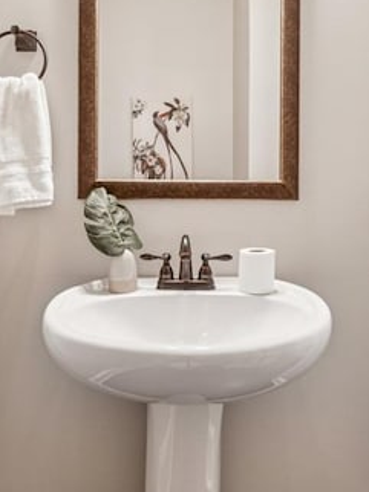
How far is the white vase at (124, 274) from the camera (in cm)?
140.1
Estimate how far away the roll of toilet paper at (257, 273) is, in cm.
138.9
